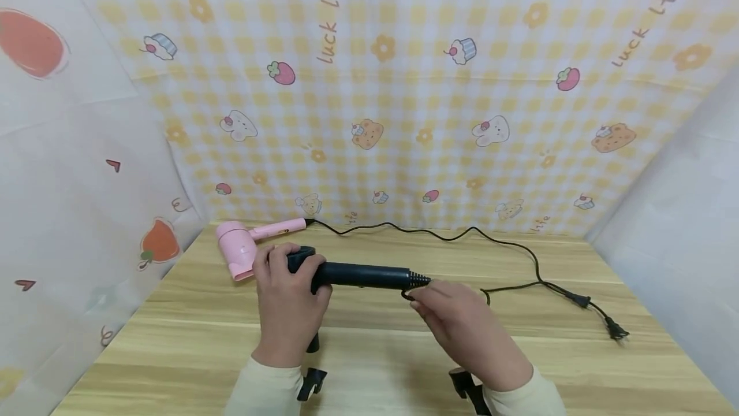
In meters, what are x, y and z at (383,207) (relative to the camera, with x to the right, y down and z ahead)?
(0.025, -0.001, 0.679)

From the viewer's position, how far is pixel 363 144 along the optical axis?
555 millimetres

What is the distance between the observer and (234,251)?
552 millimetres

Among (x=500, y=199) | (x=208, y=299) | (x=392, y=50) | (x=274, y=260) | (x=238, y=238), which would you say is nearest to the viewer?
(x=274, y=260)

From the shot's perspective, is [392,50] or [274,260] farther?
[392,50]

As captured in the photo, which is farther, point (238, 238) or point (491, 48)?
point (238, 238)

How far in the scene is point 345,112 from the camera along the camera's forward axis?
0.511m

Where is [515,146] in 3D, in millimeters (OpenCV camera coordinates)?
(291, -141, 555)

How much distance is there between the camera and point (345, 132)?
0.540 metres

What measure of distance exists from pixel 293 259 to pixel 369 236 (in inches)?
13.01

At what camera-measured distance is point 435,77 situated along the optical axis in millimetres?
468

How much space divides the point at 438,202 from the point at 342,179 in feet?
0.802

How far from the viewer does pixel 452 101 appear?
49.8 cm

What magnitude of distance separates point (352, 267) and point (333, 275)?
28mm

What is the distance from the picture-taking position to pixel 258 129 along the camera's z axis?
539 mm

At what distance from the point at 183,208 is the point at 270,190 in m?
0.195

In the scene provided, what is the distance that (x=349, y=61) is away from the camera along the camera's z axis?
1.474ft

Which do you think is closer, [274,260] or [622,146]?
[274,260]

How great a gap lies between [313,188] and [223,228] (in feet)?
0.718

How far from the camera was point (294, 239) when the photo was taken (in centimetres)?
67.1

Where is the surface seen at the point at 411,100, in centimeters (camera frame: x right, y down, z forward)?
(6.9, -21.8, 49.5)

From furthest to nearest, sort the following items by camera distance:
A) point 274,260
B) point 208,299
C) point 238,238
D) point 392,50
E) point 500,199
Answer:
point 500,199 > point 238,238 > point 208,299 > point 392,50 > point 274,260

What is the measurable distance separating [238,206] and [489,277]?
24.82 inches
